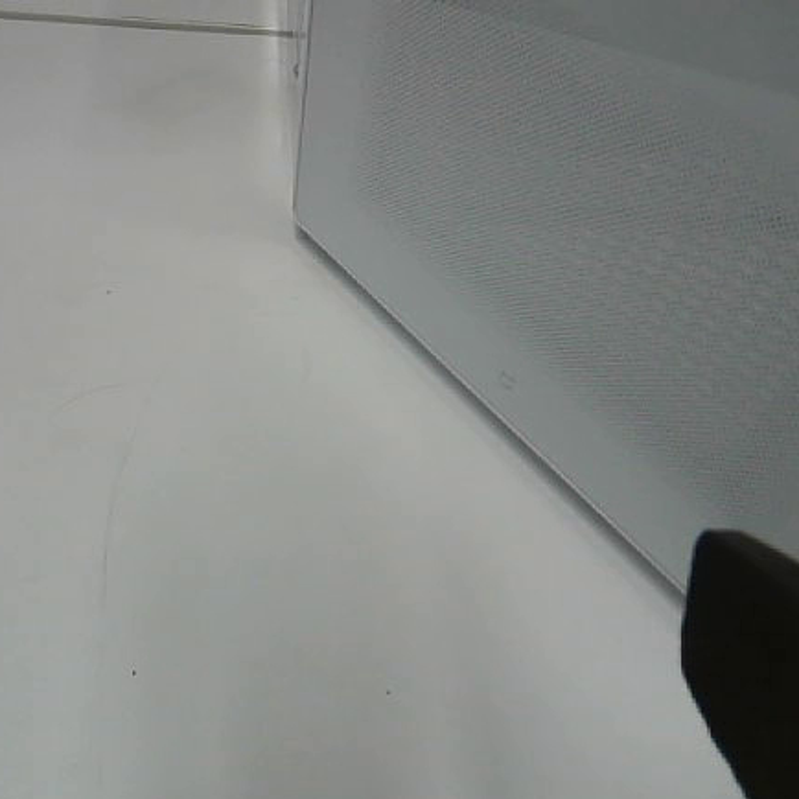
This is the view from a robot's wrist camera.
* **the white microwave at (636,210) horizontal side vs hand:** Right
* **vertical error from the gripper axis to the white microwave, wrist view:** Up by 2.0 cm
